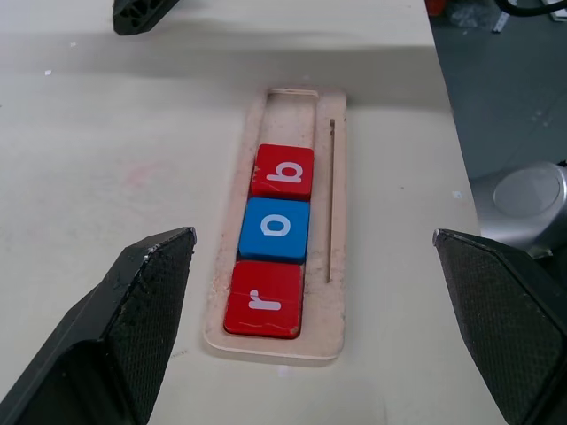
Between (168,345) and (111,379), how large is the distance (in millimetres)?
21

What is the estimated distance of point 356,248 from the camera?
171 mm

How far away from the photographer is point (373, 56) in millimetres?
255

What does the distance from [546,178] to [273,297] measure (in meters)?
0.307

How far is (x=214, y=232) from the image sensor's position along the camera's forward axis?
17.9 cm

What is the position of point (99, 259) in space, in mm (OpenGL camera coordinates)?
(-90, -22, -170)

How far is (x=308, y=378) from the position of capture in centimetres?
14.0

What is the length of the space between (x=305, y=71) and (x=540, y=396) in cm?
22.9

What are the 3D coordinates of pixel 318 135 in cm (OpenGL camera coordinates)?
(2.1, 4.6, -20.4)

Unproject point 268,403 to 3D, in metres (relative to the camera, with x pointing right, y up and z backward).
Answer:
(-0.005, -0.074, -0.134)

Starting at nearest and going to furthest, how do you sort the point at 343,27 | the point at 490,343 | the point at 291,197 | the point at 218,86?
the point at 490,343 < the point at 291,197 < the point at 218,86 < the point at 343,27

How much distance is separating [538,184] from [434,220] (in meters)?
0.214

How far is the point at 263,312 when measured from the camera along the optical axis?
145 mm

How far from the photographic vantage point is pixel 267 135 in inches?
8.15

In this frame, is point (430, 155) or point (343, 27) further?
point (343, 27)

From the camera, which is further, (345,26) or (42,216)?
(345,26)

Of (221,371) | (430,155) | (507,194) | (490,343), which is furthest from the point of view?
(507,194)

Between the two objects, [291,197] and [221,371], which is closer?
[221,371]

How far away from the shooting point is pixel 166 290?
0.262ft

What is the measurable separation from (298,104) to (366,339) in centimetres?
14.7

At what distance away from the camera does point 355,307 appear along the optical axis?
0.509 ft

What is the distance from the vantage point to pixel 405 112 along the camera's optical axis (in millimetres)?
222

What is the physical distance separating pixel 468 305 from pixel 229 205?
122mm
